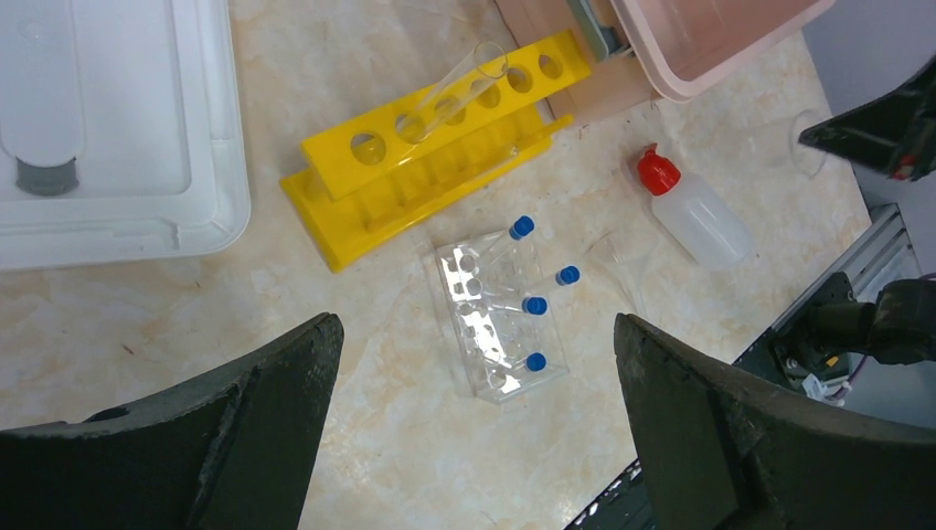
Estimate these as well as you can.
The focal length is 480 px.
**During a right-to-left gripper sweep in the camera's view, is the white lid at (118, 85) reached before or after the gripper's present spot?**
After

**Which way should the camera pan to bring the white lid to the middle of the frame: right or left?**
Left

